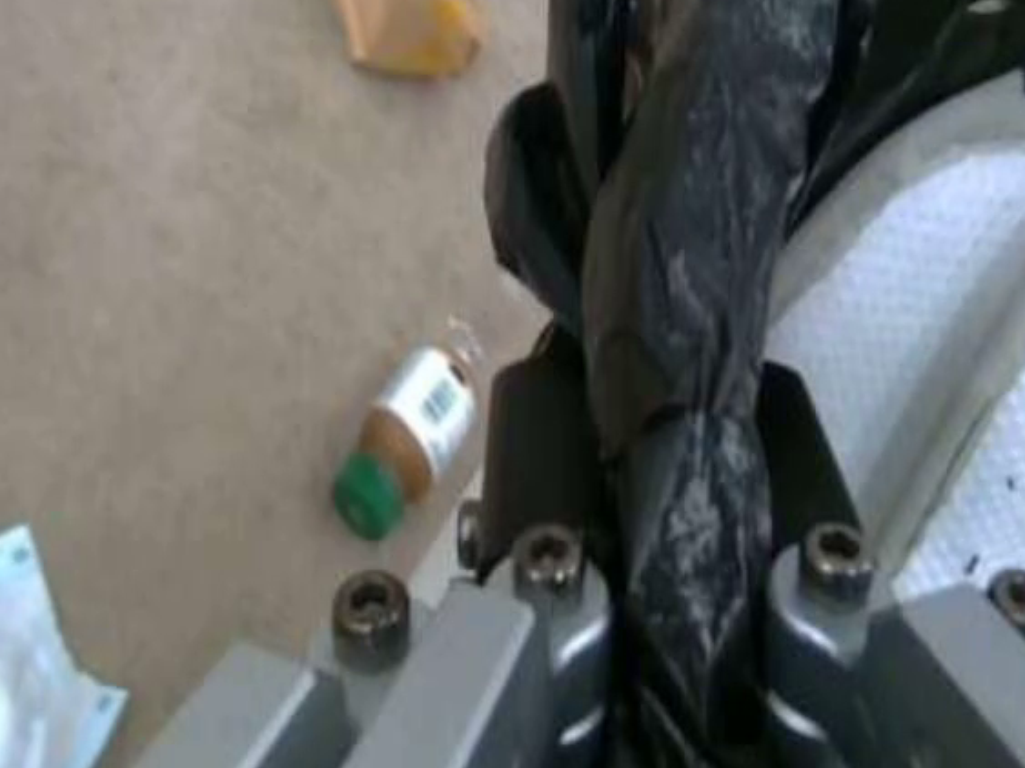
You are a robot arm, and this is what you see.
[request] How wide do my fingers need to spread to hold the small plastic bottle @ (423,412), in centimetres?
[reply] About 5.4 cm, judging by the image.
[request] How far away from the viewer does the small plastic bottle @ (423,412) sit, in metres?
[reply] 0.532 m, roughly.
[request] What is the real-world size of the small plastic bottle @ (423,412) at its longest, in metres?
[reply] Roughly 0.147 m.
